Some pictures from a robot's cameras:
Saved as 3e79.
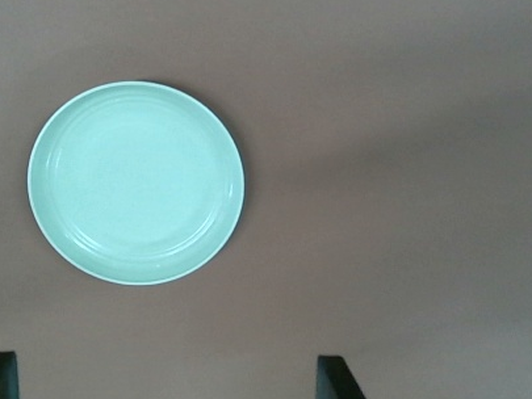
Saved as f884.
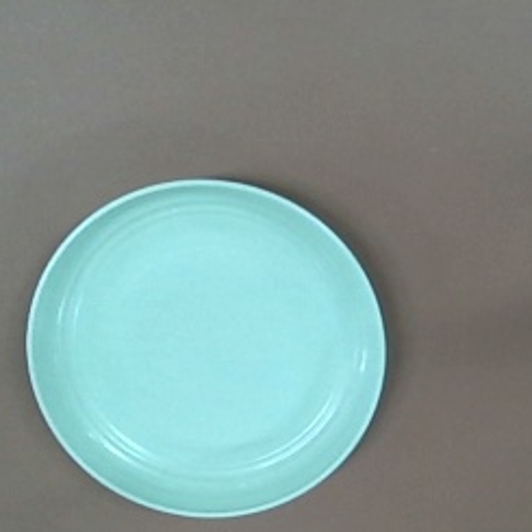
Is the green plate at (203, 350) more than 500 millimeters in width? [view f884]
no
